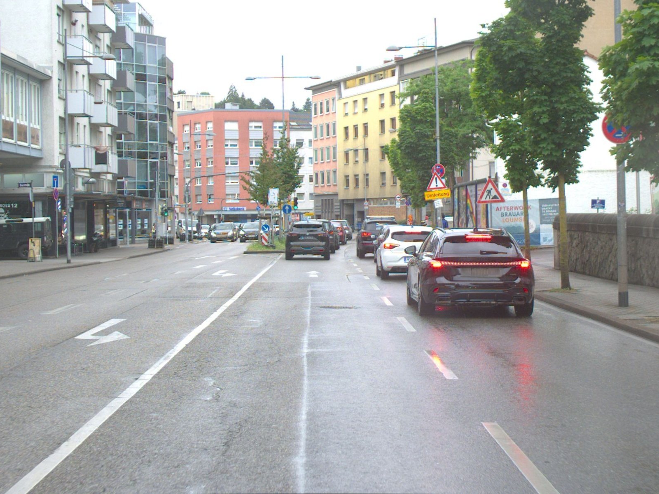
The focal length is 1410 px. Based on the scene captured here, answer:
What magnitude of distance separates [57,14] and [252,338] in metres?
53.7

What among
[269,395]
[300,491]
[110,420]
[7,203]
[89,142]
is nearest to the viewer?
[300,491]

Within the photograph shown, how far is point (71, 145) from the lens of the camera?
71.0m

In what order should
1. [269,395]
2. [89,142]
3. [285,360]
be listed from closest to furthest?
[269,395] < [285,360] < [89,142]

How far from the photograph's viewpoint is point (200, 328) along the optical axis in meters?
20.7

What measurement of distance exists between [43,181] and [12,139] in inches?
368

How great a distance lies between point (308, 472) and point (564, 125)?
820 inches

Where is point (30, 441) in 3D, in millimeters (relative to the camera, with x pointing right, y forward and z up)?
(-2143, 10080, -1382)

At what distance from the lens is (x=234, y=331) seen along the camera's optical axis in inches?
796

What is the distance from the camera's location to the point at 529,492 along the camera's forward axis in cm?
843

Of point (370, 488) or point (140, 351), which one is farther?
point (140, 351)

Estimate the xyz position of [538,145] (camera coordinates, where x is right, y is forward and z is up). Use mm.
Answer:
(4973, 33622, 2393)

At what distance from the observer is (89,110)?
7286 centimetres

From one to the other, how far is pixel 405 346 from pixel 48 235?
48.4m

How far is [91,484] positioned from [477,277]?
1391 centimetres

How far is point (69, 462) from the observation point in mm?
9069

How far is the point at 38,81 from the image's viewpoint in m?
66.2

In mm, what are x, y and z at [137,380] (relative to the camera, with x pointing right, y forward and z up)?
(-1866, 13691, -1288)

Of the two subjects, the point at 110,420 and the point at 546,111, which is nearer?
the point at 110,420

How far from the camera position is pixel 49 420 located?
11.0 metres

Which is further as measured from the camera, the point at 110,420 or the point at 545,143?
the point at 545,143

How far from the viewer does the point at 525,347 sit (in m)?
18.0

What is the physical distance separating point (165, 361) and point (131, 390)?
2.56m
